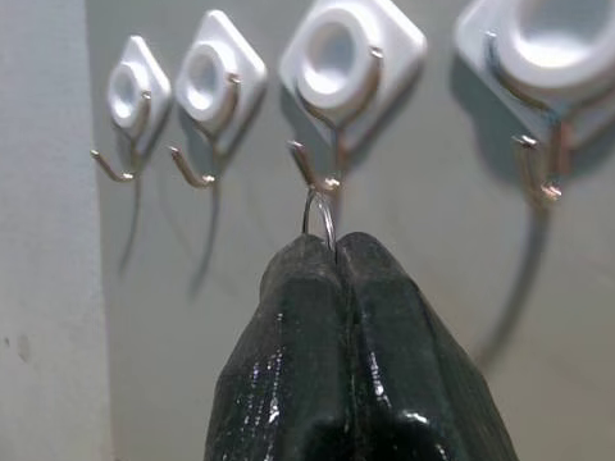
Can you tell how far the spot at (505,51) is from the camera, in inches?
About 4.4 in from the camera.
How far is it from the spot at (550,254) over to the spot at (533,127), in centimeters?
Roughly 2.8 cm in a straight line.
